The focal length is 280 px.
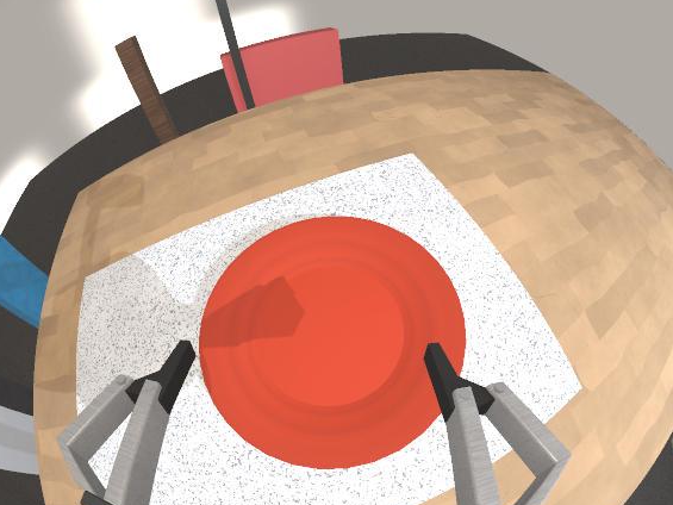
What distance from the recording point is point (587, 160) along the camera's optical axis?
28.7 centimetres

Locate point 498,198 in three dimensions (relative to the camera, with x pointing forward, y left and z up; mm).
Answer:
(253, -169, 56)

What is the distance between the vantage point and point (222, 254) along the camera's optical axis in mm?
240

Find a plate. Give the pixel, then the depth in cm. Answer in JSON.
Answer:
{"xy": [329, 341], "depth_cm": 18.4}

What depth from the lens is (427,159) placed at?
29.4cm

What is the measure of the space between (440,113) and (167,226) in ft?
1.291

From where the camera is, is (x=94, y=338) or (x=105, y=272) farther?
(x=105, y=272)

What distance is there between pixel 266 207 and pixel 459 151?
234 mm

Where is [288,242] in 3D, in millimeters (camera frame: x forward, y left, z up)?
(222, 39, 8)

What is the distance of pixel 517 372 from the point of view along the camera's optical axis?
0.158 m

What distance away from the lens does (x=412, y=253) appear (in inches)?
8.04

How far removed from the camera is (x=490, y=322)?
0.182 m

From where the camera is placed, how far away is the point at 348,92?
412 mm

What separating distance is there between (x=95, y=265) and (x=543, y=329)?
0.470 meters

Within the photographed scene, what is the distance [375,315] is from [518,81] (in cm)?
63.4

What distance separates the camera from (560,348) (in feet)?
0.525

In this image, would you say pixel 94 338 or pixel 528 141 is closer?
pixel 94 338

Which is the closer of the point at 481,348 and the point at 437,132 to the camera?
the point at 481,348
